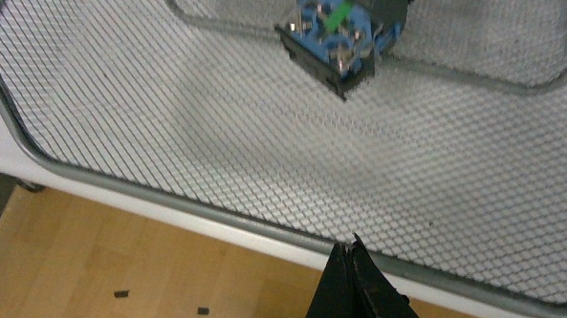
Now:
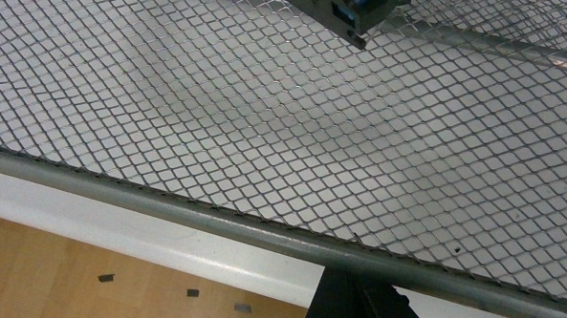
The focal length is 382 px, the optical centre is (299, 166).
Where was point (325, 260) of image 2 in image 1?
on the gripper
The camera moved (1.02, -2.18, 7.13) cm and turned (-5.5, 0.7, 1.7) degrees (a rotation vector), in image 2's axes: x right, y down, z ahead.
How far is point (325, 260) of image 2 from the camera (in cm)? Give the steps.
Match in image 1: it moves with the camera, so can't triangulate
Depth by eye: about 8.5 cm
